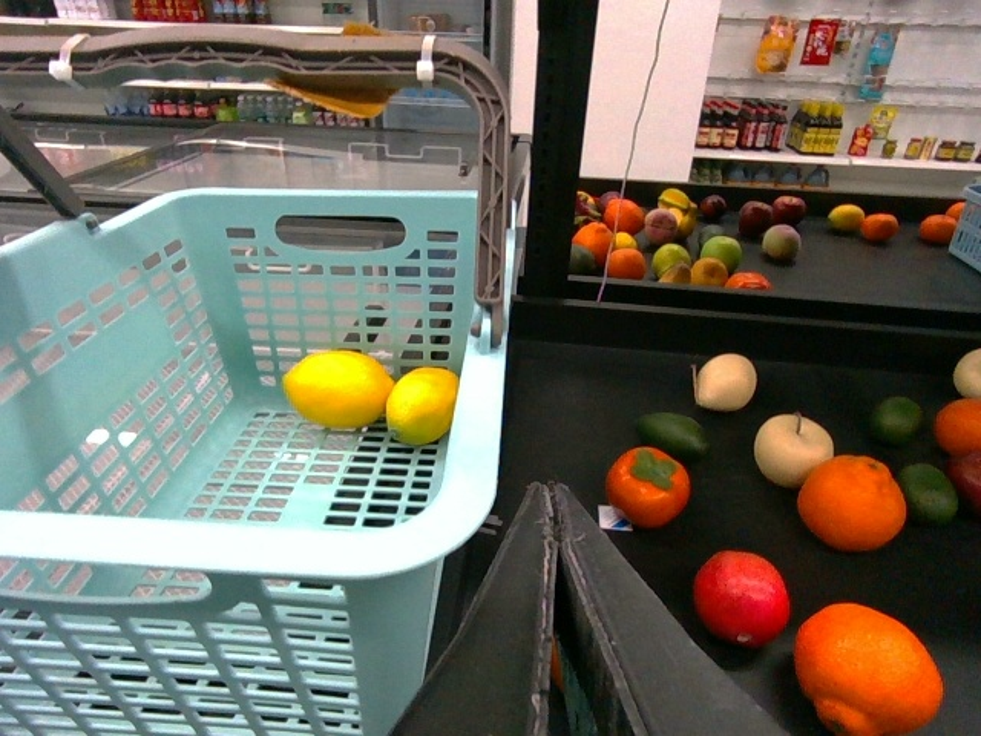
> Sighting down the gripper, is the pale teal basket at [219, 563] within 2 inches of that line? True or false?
False.
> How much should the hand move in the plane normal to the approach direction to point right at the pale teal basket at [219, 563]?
Go 7.9 centimeters left and 5.2 centimeters down.
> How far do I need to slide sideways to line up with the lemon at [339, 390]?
It comes to 12.4 centimeters left.
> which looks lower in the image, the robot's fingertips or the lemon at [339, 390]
The robot's fingertips are lower in the image.
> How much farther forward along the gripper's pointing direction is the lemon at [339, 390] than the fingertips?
Around 32.5 centimeters forward.
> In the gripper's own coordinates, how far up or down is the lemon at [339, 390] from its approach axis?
You'd move 17.6 centimeters down.
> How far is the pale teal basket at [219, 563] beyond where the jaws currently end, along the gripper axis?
About 3.5 centimeters.
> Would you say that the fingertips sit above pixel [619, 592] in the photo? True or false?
True.
